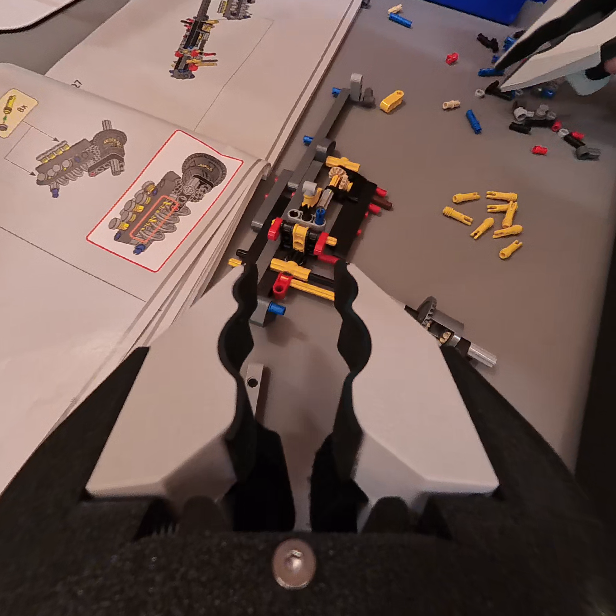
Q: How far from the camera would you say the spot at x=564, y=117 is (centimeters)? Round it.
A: 32 cm
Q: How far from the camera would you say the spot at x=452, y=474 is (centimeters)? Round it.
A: 7 cm
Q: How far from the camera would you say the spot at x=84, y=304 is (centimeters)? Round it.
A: 20 cm
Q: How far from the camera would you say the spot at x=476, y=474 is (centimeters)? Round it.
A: 7 cm
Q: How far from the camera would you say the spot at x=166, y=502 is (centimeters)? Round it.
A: 6 cm
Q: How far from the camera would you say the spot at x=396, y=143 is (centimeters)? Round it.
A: 29 cm
